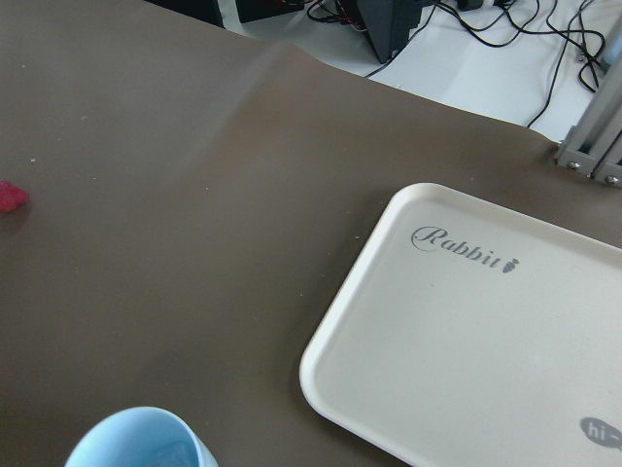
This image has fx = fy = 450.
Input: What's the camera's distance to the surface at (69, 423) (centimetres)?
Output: About 33.1 centimetres from the camera.
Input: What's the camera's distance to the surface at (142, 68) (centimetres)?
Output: About 54.3 centimetres from the camera.
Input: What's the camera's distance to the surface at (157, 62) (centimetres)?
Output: About 54.6 centimetres from the camera.
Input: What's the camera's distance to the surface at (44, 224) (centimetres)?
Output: About 42.9 centimetres from the camera.
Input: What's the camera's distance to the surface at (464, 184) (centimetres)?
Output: About 41.6 centimetres from the camera.
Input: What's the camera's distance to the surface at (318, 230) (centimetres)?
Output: About 40.3 centimetres from the camera.
